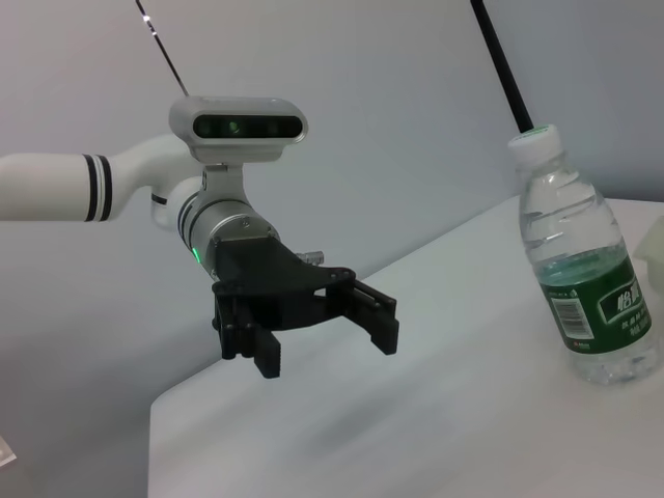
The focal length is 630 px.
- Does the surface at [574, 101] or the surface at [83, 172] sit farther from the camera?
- The surface at [574, 101]
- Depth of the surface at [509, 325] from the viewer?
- 569 millimetres
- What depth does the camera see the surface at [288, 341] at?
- 779 millimetres
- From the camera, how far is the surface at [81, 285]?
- 758 millimetres
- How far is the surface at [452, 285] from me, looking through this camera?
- 712 millimetres
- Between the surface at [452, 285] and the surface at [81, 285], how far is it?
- 440 millimetres
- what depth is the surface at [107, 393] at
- 783 millimetres
